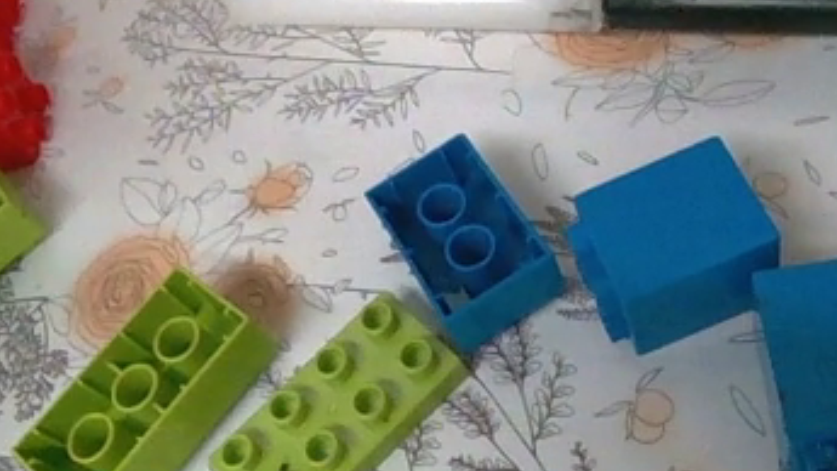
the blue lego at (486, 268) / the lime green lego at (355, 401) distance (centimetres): 4.6
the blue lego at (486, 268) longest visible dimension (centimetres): 5.1
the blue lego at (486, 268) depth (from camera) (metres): 0.238
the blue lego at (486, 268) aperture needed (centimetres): 3.3
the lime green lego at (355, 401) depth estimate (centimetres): 23.5
